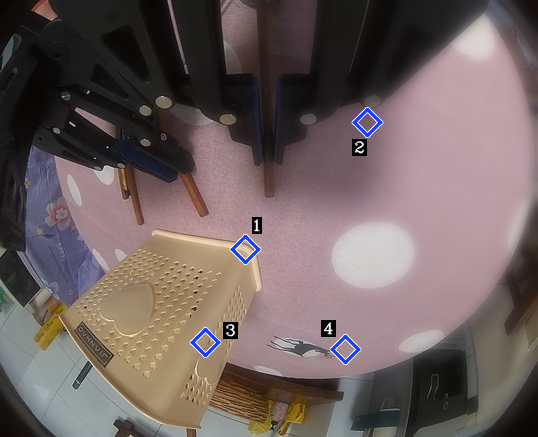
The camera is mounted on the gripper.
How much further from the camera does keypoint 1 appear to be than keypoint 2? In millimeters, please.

by 72 mm

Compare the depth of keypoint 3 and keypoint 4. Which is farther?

Keypoint 4 is deeper.

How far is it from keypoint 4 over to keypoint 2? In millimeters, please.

276 mm or so.

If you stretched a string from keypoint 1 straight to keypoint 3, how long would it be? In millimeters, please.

That's roughly 87 mm.

